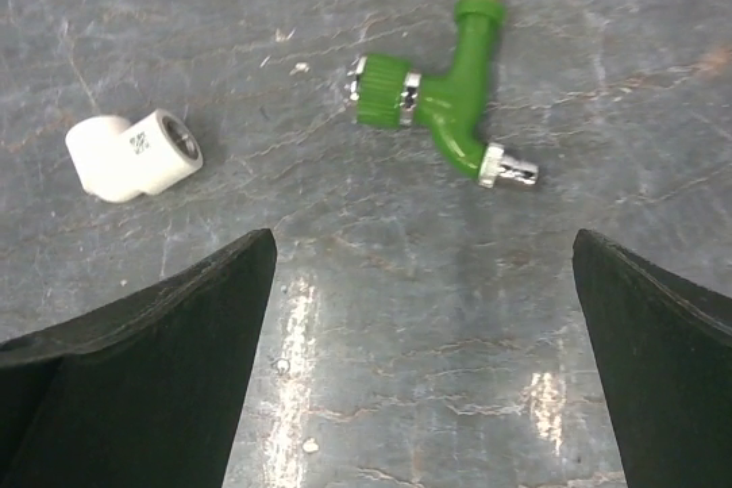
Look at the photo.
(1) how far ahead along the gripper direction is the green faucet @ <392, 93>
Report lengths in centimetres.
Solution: approximately 11.7 centimetres
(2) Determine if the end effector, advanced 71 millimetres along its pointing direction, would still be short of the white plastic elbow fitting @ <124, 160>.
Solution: yep
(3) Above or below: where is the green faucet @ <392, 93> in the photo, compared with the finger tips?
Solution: above
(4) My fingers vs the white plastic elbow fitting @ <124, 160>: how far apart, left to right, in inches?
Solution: left: 6.0 inches
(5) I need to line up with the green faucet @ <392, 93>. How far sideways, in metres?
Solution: left: 0.016 metres
